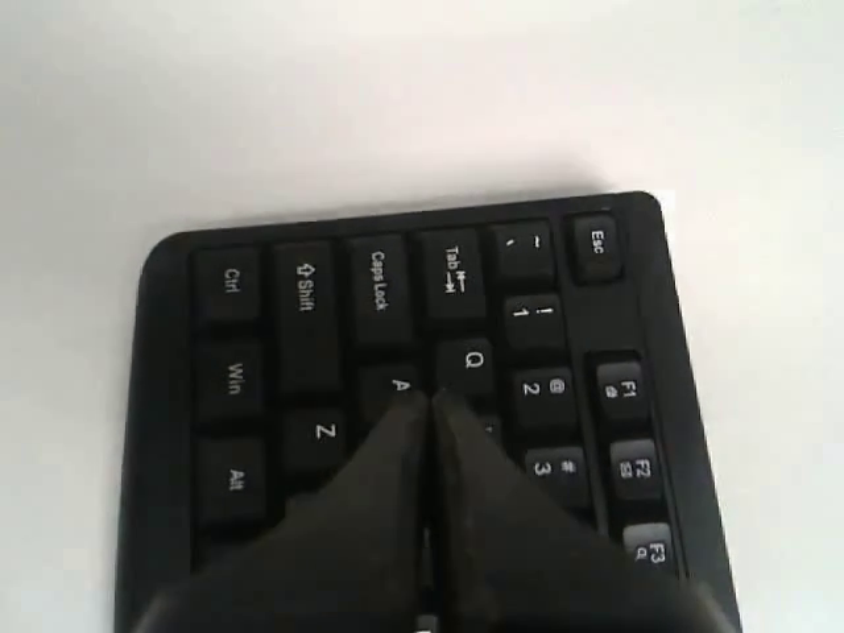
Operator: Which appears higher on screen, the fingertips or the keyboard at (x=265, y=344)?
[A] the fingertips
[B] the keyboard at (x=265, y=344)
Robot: B
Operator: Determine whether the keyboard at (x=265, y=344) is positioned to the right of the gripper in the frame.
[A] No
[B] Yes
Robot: A
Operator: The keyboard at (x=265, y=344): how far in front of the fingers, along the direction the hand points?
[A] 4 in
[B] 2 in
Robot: B
